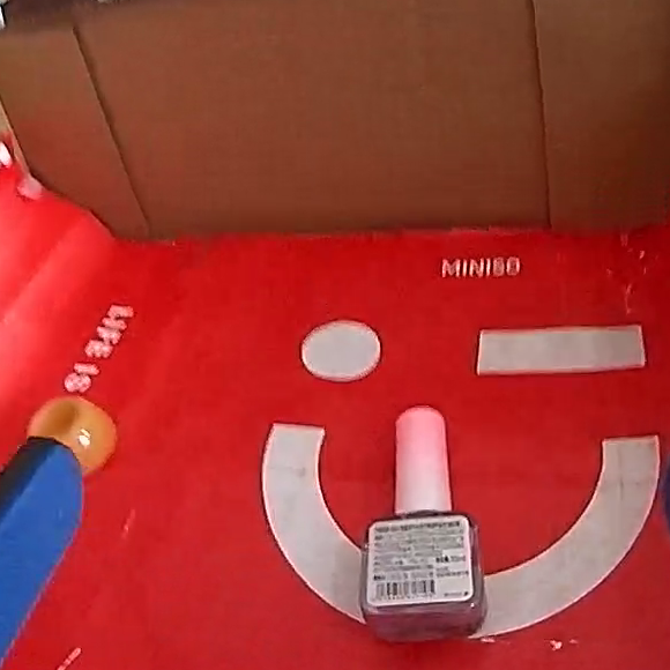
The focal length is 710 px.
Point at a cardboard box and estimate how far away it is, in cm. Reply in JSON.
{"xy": [531, 81], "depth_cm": 28.3}
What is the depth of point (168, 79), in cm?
31.8
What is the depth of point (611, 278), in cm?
29.2
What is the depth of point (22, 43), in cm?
32.2
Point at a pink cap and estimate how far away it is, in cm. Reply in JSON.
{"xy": [423, 483], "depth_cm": 20.9}
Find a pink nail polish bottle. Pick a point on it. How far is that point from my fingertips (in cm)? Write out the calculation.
Where the fingertips would meet: at (376, 435), depth ≈ 12.9 cm
Pink nail polish bottle: at (423, 571), depth ≈ 18.1 cm
Ahead = object depth - fingertip depth = 18.1 - 12.9 = 5.2 cm
Right of the fingertips ≈ 1.3 cm
Down from the fingertips ≈ 5.5 cm
Total distance = sqrt(ahead^2 + right^2 + down^2) = sqrt(5.2^2 + 1.3^2 + 5.5^2) = 7.7 cm
